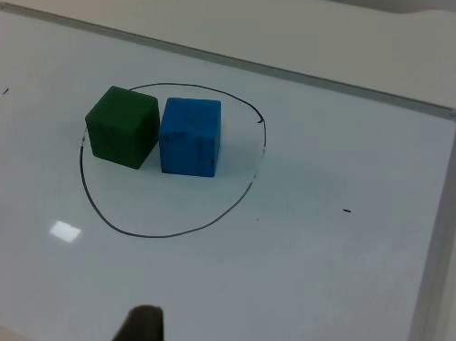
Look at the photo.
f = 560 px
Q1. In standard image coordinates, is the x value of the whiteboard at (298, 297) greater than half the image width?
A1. yes

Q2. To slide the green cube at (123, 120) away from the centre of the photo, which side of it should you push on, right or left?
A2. right

